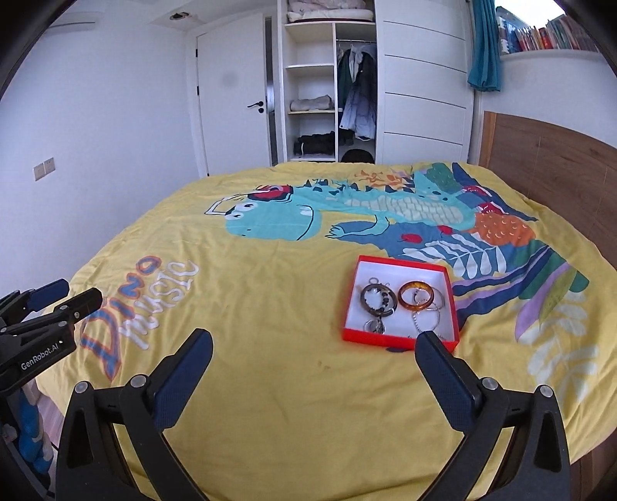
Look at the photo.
depth diff the point at (x=153, y=165) - the point at (x=384, y=116) ... 0.27 m.
3D dist the point at (x=301, y=194) to the point at (x=183, y=185) ... 1.84 m.
estimated depth of the point at (x=257, y=230) ... 0.71 m.
how much farther the point at (x=183, y=185) is than the point at (x=235, y=186) ... 1.01 m.
farther item, the point at (x=301, y=194) vs the point at (x=387, y=160) ... The point at (x=387, y=160).
distance the point at (x=235, y=186) to the point at (x=257, y=230) ... 0.53 m.
